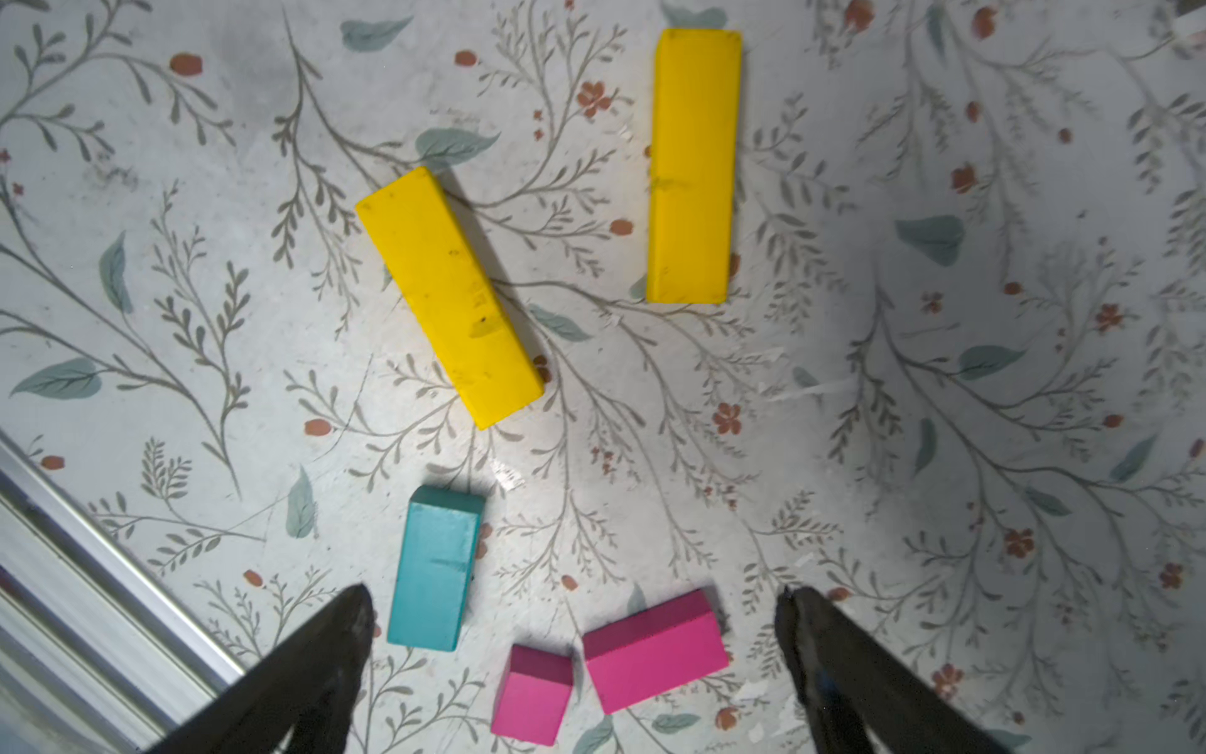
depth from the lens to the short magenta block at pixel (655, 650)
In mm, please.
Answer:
188 millimeters
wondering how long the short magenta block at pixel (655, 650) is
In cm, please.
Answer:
6.0 centimeters
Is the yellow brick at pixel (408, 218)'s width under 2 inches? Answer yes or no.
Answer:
yes
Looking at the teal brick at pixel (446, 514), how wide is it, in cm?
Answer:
2.9 centimeters
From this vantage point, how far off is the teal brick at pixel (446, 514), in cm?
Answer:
17.1 centimeters
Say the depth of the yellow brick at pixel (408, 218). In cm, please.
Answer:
15.3 centimeters
